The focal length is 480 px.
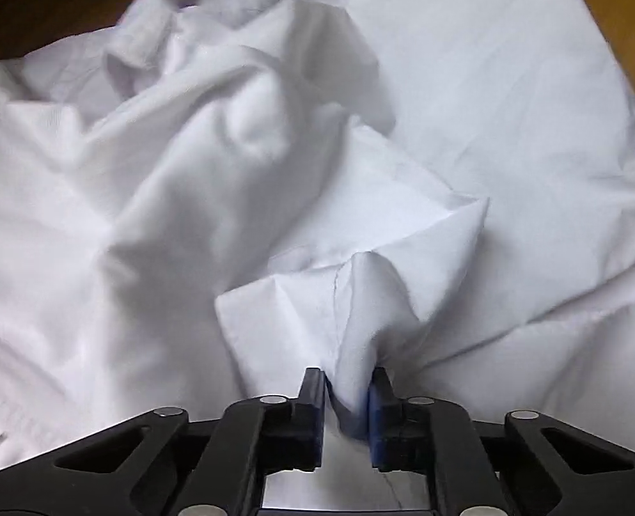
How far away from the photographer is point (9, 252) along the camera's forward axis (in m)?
0.20

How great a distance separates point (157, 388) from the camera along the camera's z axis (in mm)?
147

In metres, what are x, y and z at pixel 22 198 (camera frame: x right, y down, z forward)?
(-0.155, -0.030, 0.214)

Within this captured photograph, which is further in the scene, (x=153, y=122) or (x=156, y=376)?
(x=153, y=122)

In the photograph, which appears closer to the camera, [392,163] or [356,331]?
[356,331]

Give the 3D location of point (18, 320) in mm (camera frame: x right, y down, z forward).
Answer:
(-143, 30, 194)

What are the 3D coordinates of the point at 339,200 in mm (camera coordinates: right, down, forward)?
(9, -24, 196)

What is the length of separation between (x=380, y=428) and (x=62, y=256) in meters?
0.17

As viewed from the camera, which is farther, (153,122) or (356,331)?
(153,122)

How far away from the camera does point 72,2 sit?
0.28m

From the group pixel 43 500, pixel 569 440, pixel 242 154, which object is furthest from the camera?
pixel 242 154

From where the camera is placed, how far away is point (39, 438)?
17.7cm

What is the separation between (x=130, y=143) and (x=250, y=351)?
0.348 ft

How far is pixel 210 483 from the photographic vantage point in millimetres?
68

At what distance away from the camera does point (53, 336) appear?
7.58 inches

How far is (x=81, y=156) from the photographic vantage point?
7.65 inches

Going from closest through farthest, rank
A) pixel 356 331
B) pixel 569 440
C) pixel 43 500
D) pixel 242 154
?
pixel 43 500
pixel 569 440
pixel 356 331
pixel 242 154

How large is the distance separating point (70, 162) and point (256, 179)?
0.309 ft

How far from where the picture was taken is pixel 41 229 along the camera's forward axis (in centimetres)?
20.7

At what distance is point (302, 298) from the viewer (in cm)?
15.5

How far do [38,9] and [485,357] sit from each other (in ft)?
1.25

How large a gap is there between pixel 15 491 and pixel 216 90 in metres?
0.17

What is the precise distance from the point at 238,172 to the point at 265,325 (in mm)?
60
